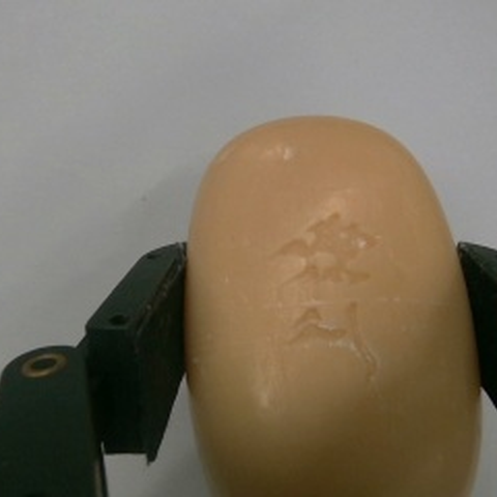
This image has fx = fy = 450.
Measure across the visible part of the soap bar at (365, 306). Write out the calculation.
Physical size ≈ 5.4 cm
Edges: (185, 306), (469, 306)
Size in pixels = 469 - 185 = 284 px
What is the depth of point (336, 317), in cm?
7.6
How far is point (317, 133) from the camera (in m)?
0.09
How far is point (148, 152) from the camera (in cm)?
16.0
